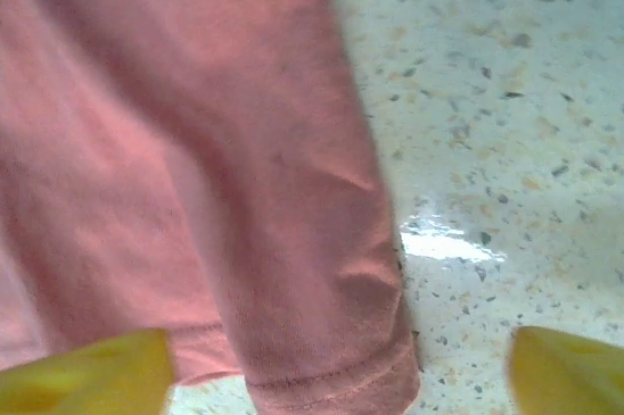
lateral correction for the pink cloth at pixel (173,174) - Left
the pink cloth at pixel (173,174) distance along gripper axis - 4.7 centimetres
